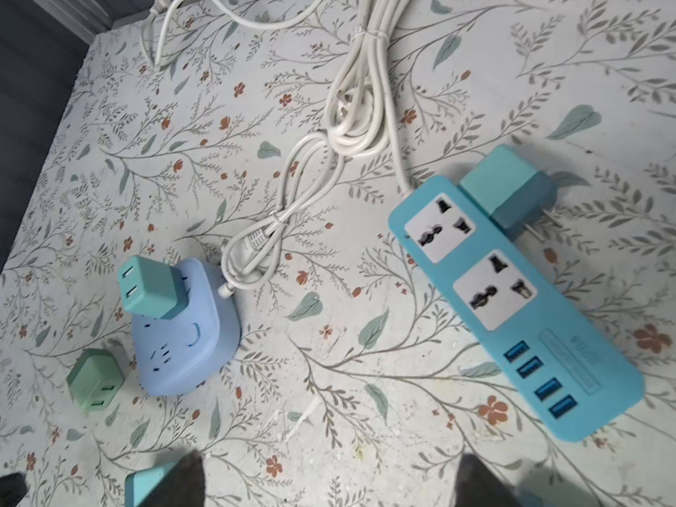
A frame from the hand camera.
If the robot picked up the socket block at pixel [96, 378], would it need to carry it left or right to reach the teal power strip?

right

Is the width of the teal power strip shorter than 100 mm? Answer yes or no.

yes

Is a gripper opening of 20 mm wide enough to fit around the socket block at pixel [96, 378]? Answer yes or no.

no

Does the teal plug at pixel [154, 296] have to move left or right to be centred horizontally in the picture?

right

